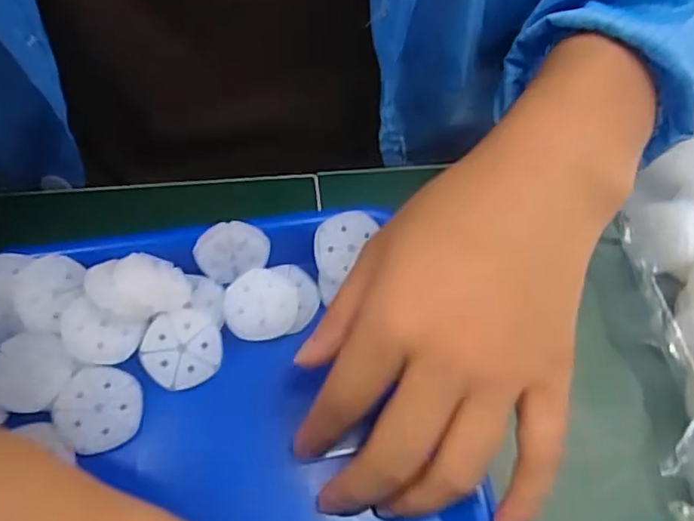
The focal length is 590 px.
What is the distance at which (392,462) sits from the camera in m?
0.24

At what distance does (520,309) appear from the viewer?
0.23 metres

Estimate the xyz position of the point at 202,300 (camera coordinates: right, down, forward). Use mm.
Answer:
(-77, 21, 311)

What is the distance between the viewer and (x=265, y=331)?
0.30 metres

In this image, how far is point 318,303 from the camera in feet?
1.04

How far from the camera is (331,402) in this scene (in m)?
0.25

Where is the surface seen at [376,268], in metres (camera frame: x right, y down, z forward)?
(0.012, 0.003, 0.246)

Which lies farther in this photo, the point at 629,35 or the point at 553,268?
the point at 629,35

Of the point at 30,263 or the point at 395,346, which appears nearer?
the point at 395,346

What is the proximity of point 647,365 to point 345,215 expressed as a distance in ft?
0.58

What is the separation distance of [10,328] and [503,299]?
0.776 ft

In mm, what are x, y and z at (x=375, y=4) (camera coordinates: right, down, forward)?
(13, -118, 268)

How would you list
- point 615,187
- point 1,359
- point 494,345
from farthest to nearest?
point 1,359 > point 615,187 > point 494,345

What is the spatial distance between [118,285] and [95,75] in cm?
10.4

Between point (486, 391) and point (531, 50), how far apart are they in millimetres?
177

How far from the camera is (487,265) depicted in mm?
222

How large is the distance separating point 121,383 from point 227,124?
151mm

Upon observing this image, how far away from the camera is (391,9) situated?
0.863 feet

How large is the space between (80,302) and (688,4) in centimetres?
31.8

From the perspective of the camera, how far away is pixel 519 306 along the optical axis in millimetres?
225

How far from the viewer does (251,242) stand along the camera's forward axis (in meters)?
0.30

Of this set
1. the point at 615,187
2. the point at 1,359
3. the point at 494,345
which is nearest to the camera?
the point at 494,345

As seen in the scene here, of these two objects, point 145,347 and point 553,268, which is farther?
point 145,347
